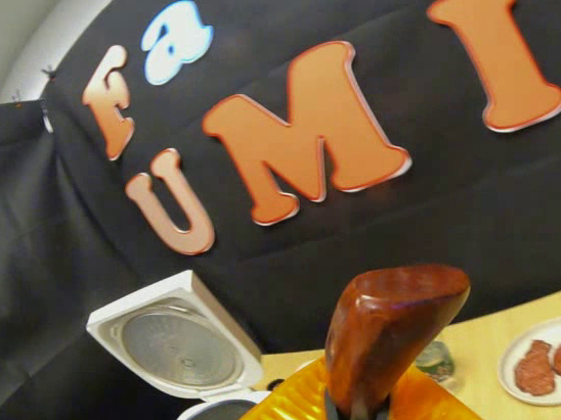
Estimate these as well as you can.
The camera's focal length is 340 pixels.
Question: Which is closest to the camera between the spot at [488, 306] and the spot at [140, 65]?
Answer: spot at [488, 306]

Question: Estimate how far from the lens the spot at [521, 99] is. Measure in cm.
Answer: 40.0

Question: How far does the spot at [92, 301] lie from the point of view of this shot (cm)?
Answer: 86.3

